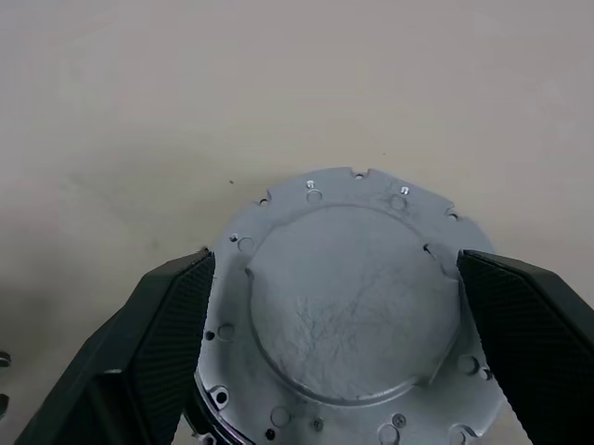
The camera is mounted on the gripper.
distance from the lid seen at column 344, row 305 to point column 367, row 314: 0.7 centimetres
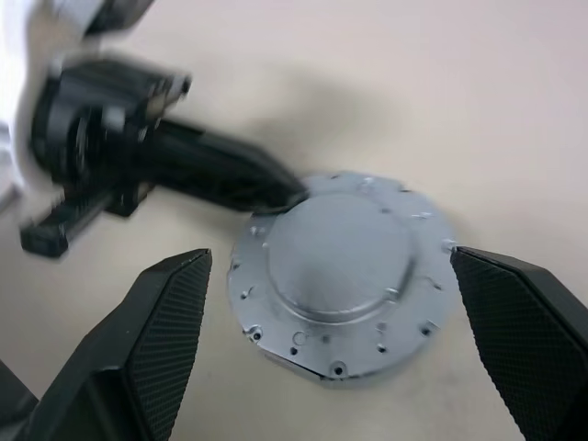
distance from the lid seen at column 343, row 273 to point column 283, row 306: 2.7 centimetres
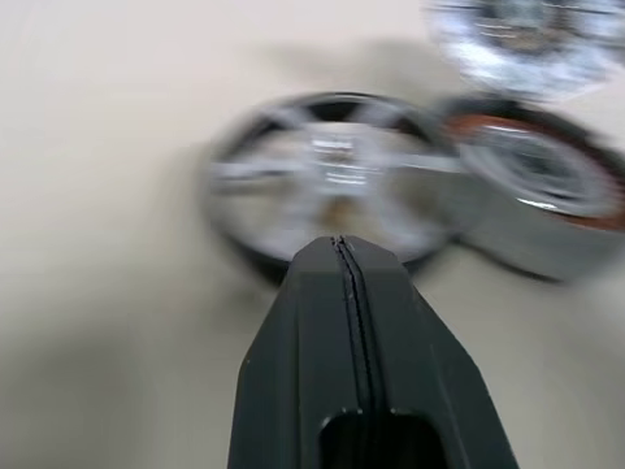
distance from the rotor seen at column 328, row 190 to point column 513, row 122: 11.3 centimetres
